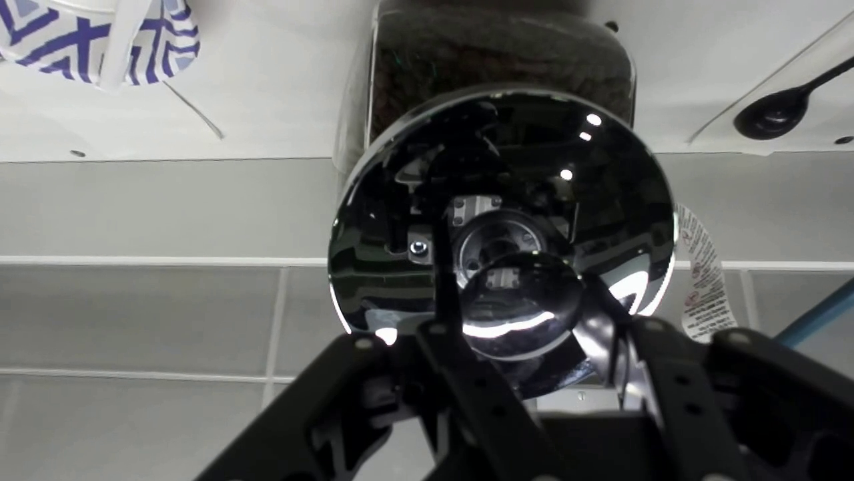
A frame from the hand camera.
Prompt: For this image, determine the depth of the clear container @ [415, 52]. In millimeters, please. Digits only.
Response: 232

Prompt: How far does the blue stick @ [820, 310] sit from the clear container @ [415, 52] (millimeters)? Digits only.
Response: 215

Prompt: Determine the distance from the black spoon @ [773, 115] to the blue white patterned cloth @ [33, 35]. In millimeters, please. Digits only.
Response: 494

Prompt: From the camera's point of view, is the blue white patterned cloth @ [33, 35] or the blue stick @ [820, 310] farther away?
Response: blue white patterned cloth

